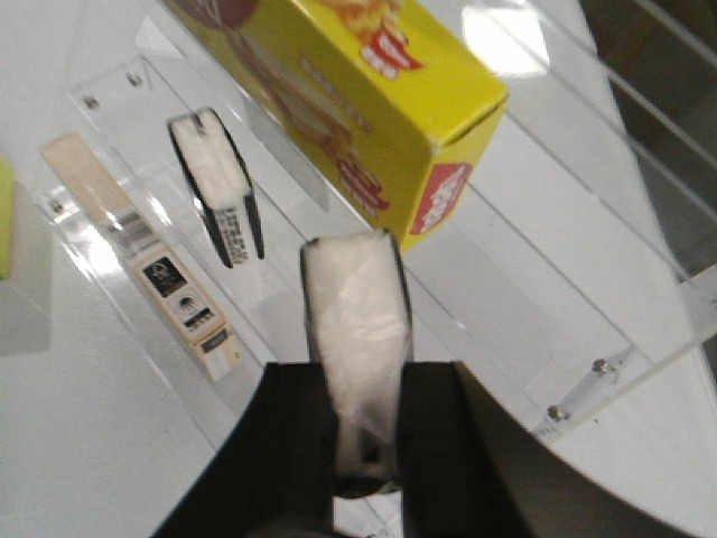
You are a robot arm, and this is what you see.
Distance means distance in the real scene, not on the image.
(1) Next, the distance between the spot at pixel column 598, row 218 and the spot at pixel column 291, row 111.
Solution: 32 centimetres
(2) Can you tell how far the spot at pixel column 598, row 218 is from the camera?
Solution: 47 centimetres
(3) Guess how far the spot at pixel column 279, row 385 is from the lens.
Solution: 10 centimetres
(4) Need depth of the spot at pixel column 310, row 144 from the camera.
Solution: 25 centimetres
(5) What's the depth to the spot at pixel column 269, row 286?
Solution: 40 centimetres
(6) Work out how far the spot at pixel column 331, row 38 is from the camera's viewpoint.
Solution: 19 centimetres
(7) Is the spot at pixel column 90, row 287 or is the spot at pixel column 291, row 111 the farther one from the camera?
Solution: The spot at pixel column 90, row 287
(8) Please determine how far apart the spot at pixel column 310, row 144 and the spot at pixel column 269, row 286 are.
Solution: 17 centimetres
